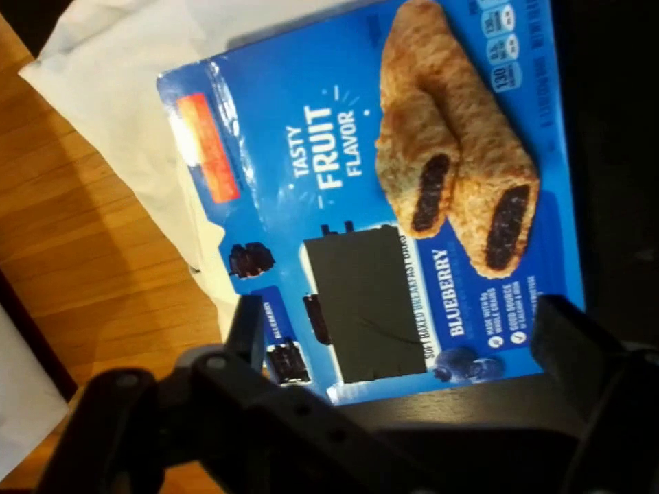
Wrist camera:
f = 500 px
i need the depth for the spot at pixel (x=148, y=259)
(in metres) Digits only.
1.394
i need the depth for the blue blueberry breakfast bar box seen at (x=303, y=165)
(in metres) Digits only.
0.256
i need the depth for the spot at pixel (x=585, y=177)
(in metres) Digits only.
0.285
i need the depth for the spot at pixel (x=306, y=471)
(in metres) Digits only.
0.082
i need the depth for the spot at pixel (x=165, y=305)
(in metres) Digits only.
1.452
